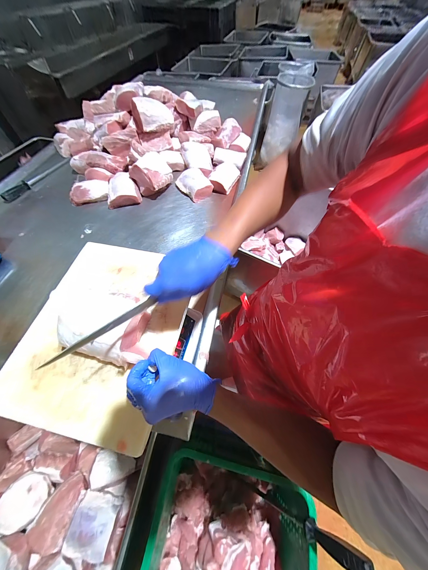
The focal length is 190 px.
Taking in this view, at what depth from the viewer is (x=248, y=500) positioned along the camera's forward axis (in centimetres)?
60.7

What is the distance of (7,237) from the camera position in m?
0.811

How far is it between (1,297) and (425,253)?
103.3cm

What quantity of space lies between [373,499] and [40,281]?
97.5cm

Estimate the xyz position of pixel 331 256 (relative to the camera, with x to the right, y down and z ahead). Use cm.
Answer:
(12.8, -3.1, 20.7)

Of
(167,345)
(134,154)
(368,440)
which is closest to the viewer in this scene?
(368,440)

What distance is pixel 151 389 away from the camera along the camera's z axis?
0.874ft

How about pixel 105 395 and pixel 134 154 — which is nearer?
pixel 105 395

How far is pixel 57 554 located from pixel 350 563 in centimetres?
80.8

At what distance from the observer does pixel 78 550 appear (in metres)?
0.553

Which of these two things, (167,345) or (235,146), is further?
(235,146)

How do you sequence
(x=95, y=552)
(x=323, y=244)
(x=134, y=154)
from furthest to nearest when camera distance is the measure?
(x=134, y=154) > (x=95, y=552) > (x=323, y=244)

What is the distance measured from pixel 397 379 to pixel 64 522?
0.994m

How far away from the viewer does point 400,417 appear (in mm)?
123

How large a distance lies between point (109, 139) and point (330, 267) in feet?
3.780

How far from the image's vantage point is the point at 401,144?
162 mm

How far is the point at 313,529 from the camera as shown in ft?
1.332

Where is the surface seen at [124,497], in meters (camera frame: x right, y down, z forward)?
(-0.309, 0.734, 0.657)

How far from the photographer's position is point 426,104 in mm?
147

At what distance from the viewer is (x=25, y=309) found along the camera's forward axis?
63.6 centimetres

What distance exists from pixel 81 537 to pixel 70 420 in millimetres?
609

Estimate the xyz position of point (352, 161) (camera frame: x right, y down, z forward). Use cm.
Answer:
(16.9, -15.1, 23.3)

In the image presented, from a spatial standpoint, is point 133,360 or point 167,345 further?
point 167,345
